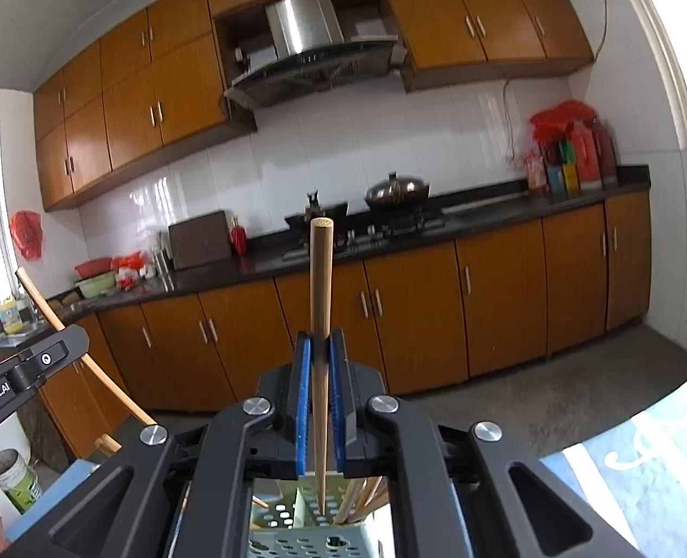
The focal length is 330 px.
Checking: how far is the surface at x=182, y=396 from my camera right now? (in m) 1.6 meters
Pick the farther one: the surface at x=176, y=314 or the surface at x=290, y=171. The surface at x=290, y=171
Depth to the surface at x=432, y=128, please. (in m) 1.7 meters
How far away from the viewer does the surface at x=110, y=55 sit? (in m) 1.3 meters
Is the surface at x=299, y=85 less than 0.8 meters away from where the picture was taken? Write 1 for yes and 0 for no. 0
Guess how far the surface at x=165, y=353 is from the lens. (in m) 1.5 meters
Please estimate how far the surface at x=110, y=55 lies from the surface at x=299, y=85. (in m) 1.2 meters
